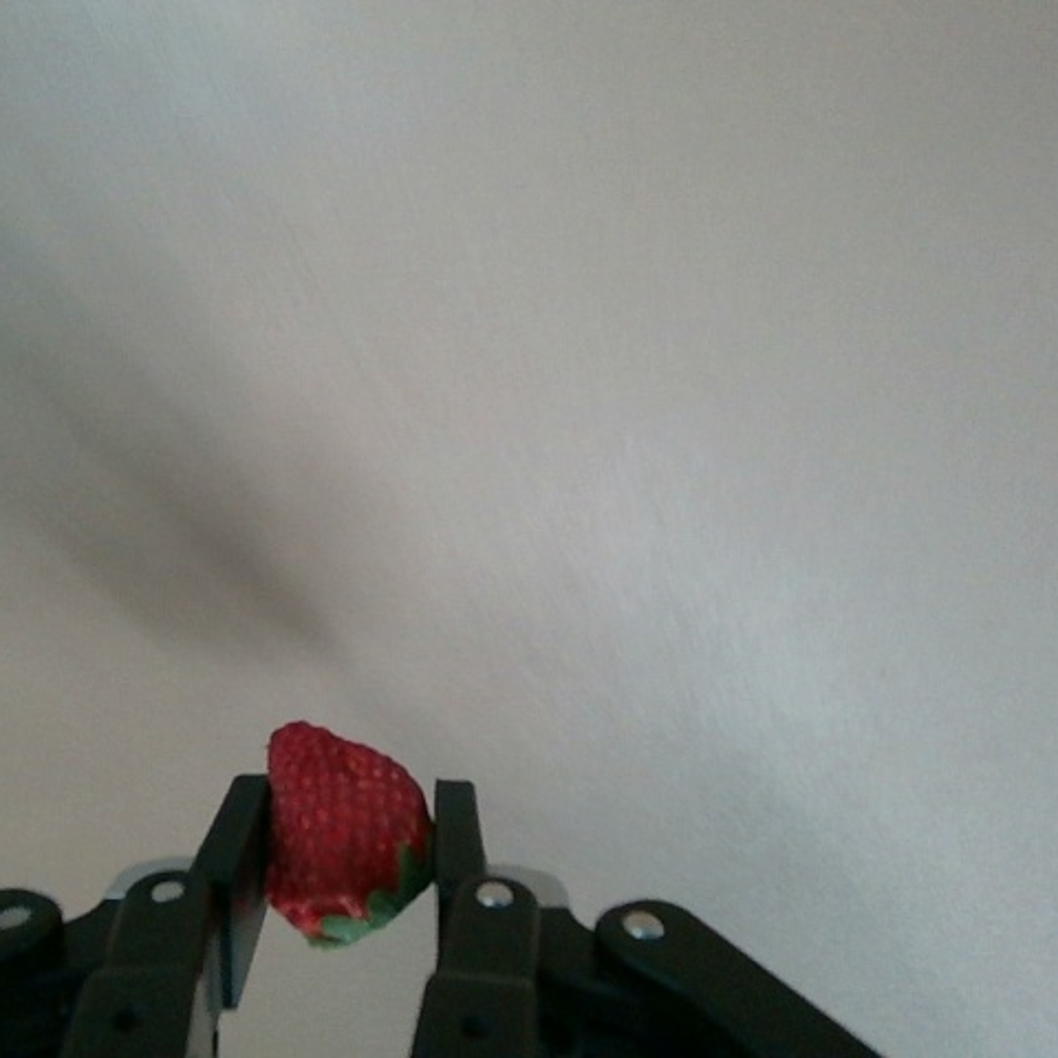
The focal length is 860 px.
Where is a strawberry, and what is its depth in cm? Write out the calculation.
Pixel: (351, 827)
Opposite edges: (348, 942), (351, 742)
Size in pixels = √((351 - 348)² + (942 - 742)²) = 200 px
Physical size ≈ 3.2 cm
Distance = focal length × physical size / size in pixels = 860 × 3.2 / 200 = 13.8 cm
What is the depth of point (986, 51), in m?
0.203
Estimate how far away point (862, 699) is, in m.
0.238
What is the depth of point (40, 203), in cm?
20.2
